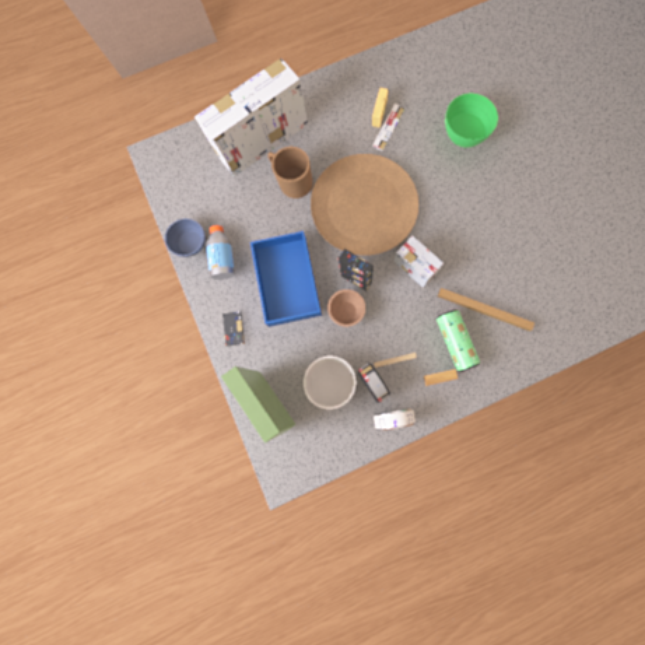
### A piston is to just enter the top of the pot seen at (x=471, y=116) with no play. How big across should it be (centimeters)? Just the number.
12.2

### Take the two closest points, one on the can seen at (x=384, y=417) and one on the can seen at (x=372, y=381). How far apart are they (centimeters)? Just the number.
2.0

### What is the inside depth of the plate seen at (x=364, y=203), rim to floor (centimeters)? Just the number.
1.5

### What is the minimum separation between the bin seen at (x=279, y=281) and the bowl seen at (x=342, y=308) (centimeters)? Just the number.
1.7

